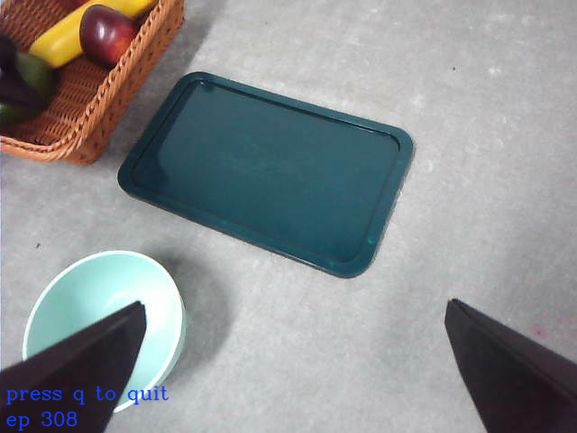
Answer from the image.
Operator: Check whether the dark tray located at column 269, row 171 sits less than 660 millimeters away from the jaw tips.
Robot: yes
